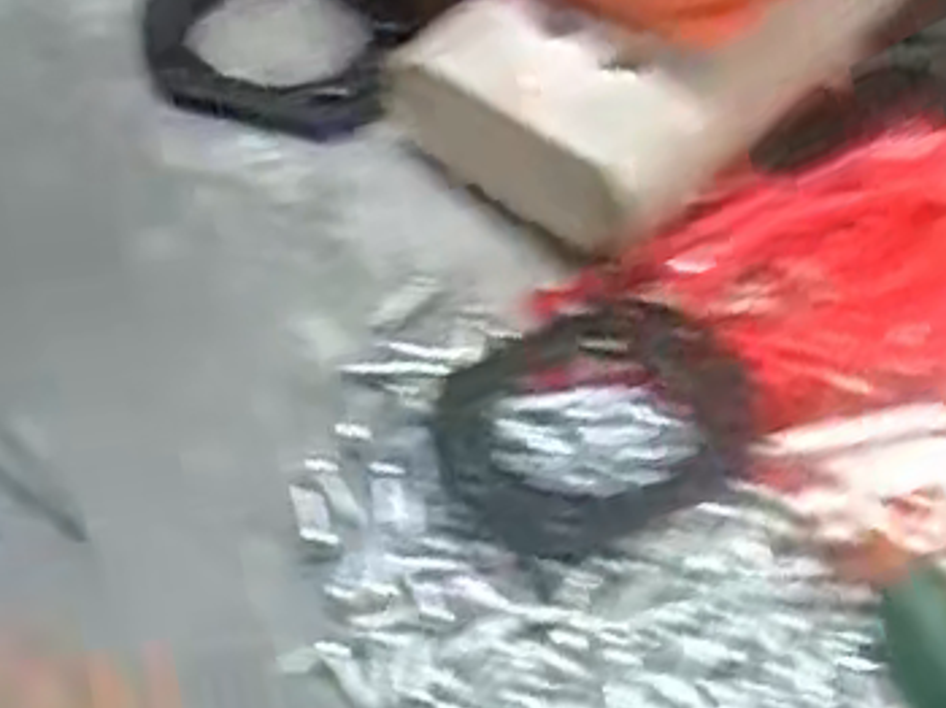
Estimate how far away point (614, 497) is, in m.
0.284
